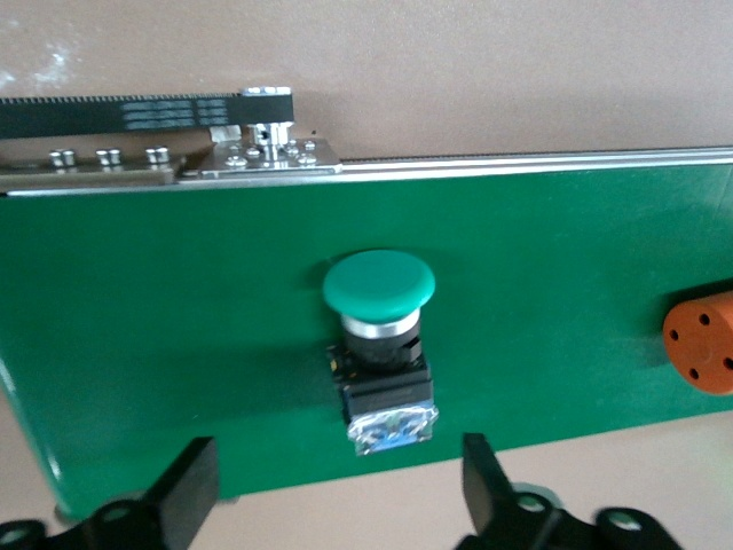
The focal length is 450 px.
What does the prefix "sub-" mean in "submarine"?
In "submarine", the prefix "sub-" means under or below.
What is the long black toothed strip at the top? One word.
Belt
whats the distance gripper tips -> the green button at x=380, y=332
4.5cm
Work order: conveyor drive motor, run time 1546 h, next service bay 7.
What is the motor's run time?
The motor's run time is 1546 h.
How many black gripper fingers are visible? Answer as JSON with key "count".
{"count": 2}
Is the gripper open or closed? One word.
Open
